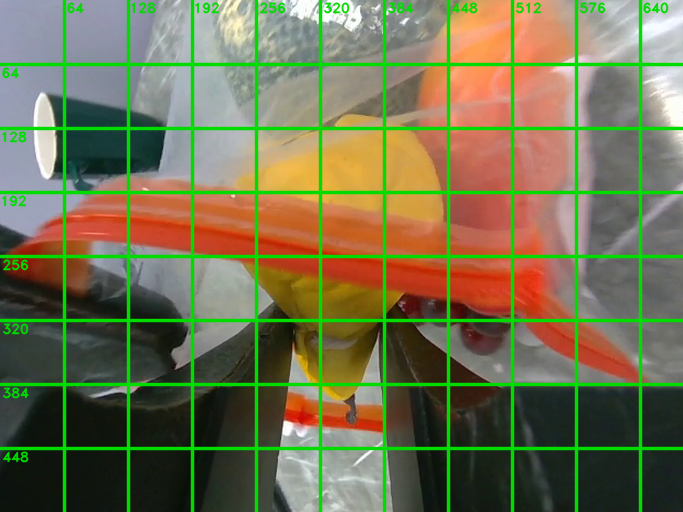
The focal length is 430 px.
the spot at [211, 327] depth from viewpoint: 449 millimeters
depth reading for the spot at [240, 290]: 407 millimeters
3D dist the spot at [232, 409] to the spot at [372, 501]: 278 millimeters
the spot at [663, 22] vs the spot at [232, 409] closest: the spot at [232, 409]
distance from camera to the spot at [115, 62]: 535 millimeters
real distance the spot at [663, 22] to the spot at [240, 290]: 352 millimeters
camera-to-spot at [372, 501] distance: 306 millimeters
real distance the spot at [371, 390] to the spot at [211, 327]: 218 millimeters
